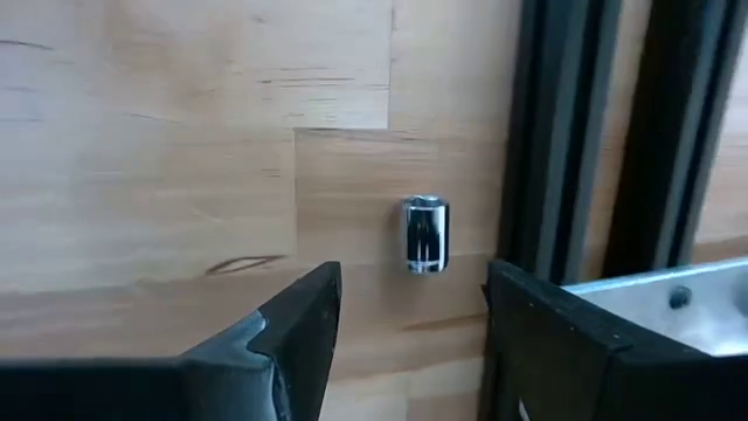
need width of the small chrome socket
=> about 0.016 m
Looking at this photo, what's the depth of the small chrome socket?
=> about 0.122 m
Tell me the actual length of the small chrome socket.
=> about 0.026 m
